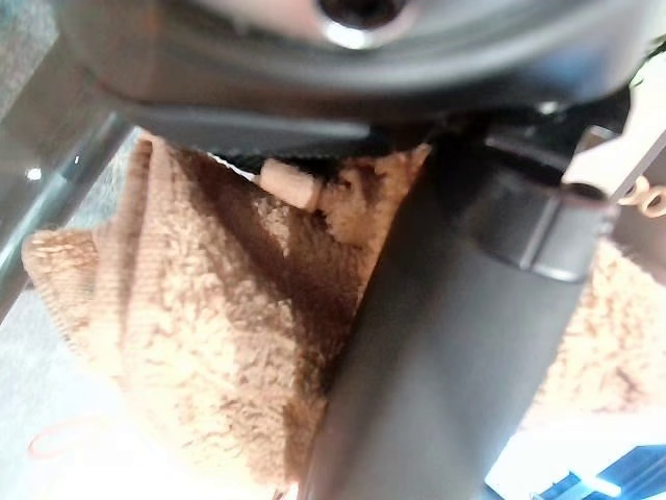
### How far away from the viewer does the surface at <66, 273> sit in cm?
9.7

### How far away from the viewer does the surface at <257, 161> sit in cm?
7.7

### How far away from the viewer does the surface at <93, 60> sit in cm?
4.7

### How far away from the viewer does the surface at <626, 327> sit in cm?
7.7

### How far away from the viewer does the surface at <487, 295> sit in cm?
5.5

